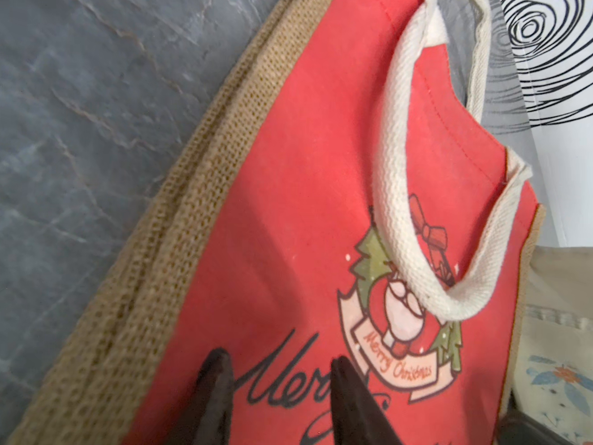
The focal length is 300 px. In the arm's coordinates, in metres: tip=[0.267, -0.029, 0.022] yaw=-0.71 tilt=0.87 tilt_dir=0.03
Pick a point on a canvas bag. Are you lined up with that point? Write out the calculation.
Canvas bag: pixel (251, 259)
Where the gripper would land if lowered vertically: (266, 355)
Gap right in the picture ≈ -0.005 m
Gap up in the picture ≈ 0.031 m
Picture right, in the arm's axes = (cos(yaw), sin(yaw)) = (cos(-0.71), sin(-0.71)) = (0.758, -0.652)
Picture up, in the arm's axes = (-sin(yaw), cos(yaw)) = (0.652, 0.758)
Move = gap right * picture right + gap up * picture up = -0.005 * (0.758, -0.652) + 0.031 * (0.652, 0.758) = (0.016, 0.027) m
Target = tip + move = (0.267, -0.029) + (0.016, 0.027) = (0.283, -0.002) m
Distance to move = sqrt(0.016^2 + 0.027^2) = 0.031 m
Lined up (within 0.02 m)? 0.031 >= 0.02, so no
